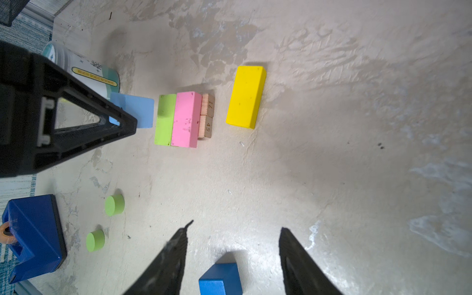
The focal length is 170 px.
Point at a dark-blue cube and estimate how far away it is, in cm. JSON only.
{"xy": [220, 282], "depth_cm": 15.5}
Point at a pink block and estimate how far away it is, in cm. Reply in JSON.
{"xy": [185, 115], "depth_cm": 19.2}
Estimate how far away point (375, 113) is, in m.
0.14
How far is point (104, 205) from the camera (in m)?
0.30
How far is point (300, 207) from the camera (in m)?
0.16
